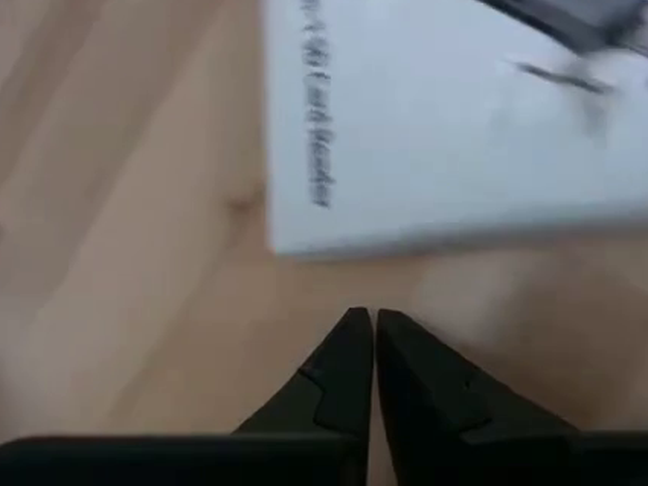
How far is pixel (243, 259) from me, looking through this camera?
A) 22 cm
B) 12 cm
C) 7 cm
B
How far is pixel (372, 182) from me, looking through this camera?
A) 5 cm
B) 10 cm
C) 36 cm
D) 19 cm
B
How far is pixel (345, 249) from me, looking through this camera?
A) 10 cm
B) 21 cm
A
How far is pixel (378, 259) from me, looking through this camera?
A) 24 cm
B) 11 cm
B
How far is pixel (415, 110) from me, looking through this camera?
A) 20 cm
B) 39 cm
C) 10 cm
C
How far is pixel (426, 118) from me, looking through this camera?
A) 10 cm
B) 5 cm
A
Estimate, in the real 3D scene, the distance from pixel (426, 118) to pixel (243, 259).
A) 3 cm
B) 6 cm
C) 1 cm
B
